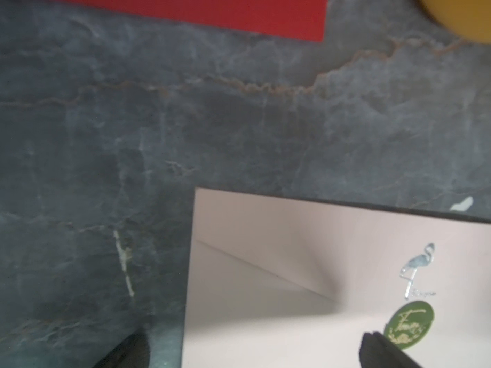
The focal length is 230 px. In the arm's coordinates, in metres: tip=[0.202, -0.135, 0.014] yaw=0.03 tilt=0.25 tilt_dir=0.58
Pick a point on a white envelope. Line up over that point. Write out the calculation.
White envelope: at (295, 283)
Spot straight below the gripper: (248, 325)
Offset right in the image ≈ 0.021 m
Offset up in the image ≈ 0.017 m
Image right, in the arm's axes = (cos(yaw), sin(yaw)) = (cos(0.03), sin(0.03)) = (1.000, 0.030)
Image up, in the arm's axes = (-sin(yaw), cos(yaw)) = (-0.030, 1.000)
Move = offset right × image right + offset up × image up = 0.021 × (1.000, 0.030) + 0.017 × (-0.030, 1.000) = (0.020, 0.018) m
New position = tip + move = (0.202, -0.135) + (0.020, 0.018) = (0.222, -0.117) m
Length of the move = √(0.020² + 0.018²) = 0.027 m
Lined up to begin with (within 0.02 m)? 0.027 ≥ 0.02, so no
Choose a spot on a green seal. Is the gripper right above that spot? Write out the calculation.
Green seal: at (409, 325)
Spot straight below the gripper: (248, 325)
Offset right in the image ≈ 0.087 m
Offset up in the image ≈ -0.017 m
Image right, in the arm's axes = (cos(yaw), sin(yaw)) = (cos(0.03), sin(0.03)) = (1.000, 0.030)
Image up, in the arm's axes = (-sin(yaw), cos(yaw)) = (-0.030, 1.000)
Move = offset right × image right + offset up × image up = 0.087 × (1.000, 0.030) + (-0.017) × (-0.030, 1.000) = (0.088, -0.014) m
New position = tip + move = (0.202, -0.135) + (0.088, -0.014) = (0.290, -0.149) m
Length of the move = √(0.088² + (-0.014)²) = 0.089 m
Lined up (within 0.02 m)? 0.089 ≥ 0.02, so no
